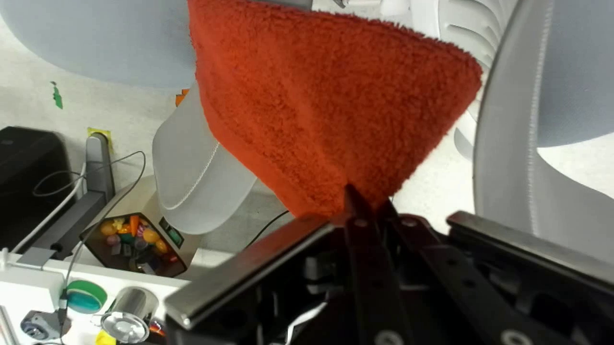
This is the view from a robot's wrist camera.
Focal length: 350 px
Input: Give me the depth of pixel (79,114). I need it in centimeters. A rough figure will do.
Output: Roughly 126 cm
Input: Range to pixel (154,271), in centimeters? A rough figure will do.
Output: Roughly 131 cm
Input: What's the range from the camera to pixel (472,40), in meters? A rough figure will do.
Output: Roughly 0.44 m
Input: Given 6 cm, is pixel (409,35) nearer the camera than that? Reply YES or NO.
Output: NO
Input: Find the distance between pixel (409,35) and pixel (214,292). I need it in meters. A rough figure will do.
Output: Roughly 0.12 m
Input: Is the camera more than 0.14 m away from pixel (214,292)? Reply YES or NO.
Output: NO
